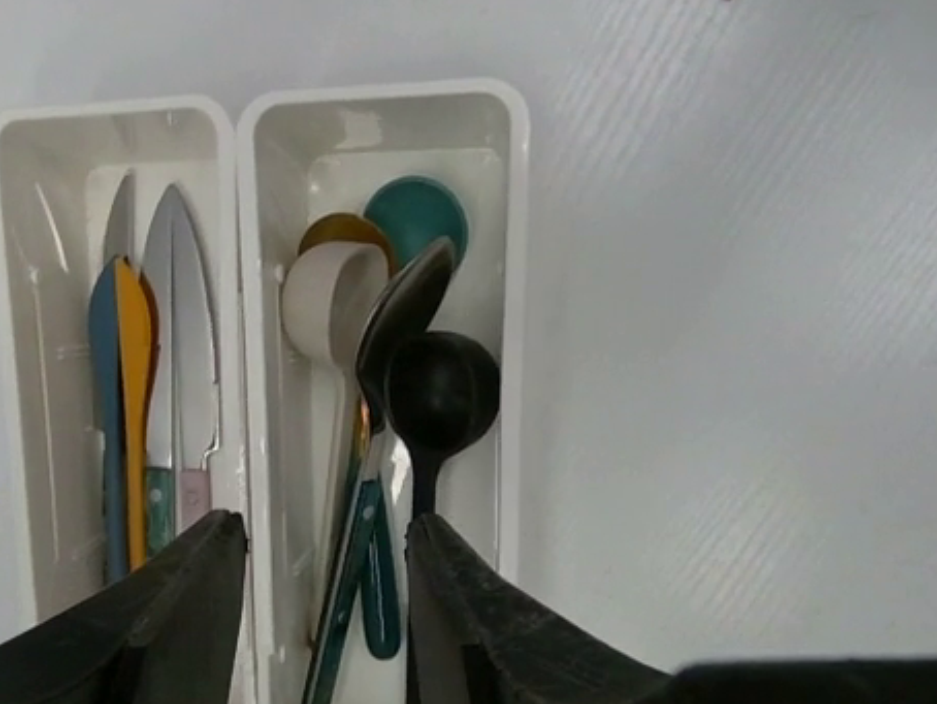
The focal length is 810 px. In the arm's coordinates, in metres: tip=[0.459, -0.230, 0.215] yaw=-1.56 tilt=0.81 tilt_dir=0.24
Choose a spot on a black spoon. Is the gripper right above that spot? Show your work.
Black spoon: at (442, 380)
Going straight down, the gripper lands at: (435, 423)
Offset right in the image ≈ 0.002 m
Offset up in the image ≈ 0.016 m
Image right, in the arm's axes = (cos(yaw), sin(yaw)) = (cos(-1.56), sin(-1.56)) = (0.011, -1.000)
Image up, in the arm's axes = (-sin(yaw), cos(yaw)) = (1.000, 0.011)
Move = offset right × image right + offset up × image up = 0.002 × (0.011, -1.000) + 0.016 × (1.000, 0.011) = (0.016, -0.002) m
Target = tip + move = (0.459, -0.230) + (0.016, -0.002) = (0.475, -0.232) m
Length of the move = √(0.016² + (-0.002)²) = 0.016 m
Lined up (within 0.02 m)? 0.016 < 0.02, so yes
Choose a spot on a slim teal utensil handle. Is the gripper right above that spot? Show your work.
Slim teal utensil handle: at (159, 488)
Going straight down, the gripper lands at: (435, 423)
Offset right in the image ≈ -0.123 m
Offset up in the image ≈ -0.033 m
Image right, in the arm's axes = (cos(yaw), sin(yaw)) = (cos(-1.56), sin(-1.56)) = (0.011, -1.000)
Image up, in the arm's axes = (-sin(yaw), cos(yaw)) = (1.000, 0.011)
Move = offset right × image right + offset up × image up = -0.123 × (0.011, -1.000) + (-0.033) × (1.000, 0.011) = (-0.034, 0.123) m
Target = tip + move = (0.459, -0.230) + (-0.034, 0.123) = (0.425, -0.107) m
Length of the move = √((-0.034)² + 0.123²) = 0.128 m
Lined up (within 0.02 m)? 0.128 ≥ 0.02, so no
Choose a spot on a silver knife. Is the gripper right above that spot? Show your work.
Silver knife: at (195, 329)
Going straight down, the gripper lands at: (435, 423)
Offset right in the image ≈ -0.105 m
Offset up in the image ≈ 0.037 m
Image right, in the arm's axes = (cos(yaw), sin(yaw)) = (cos(-1.56), sin(-1.56)) = (0.011, -1.000)
Image up, in the arm's axes = (-sin(yaw), cos(yaw)) = (1.000, 0.011)
Move = offset right × image right + offset up × image up = -0.105 × (0.011, -1.000) + 0.037 × (1.000, 0.011) = (0.036, 0.105) m
Target = tip + move = (0.459, -0.230) + (0.036, 0.105) = (0.495, -0.125) m
Length of the move = √(0.036² + 0.105²) = 0.111 m
Lined up (within 0.02 m)? 0.111 ≥ 0.02, so no
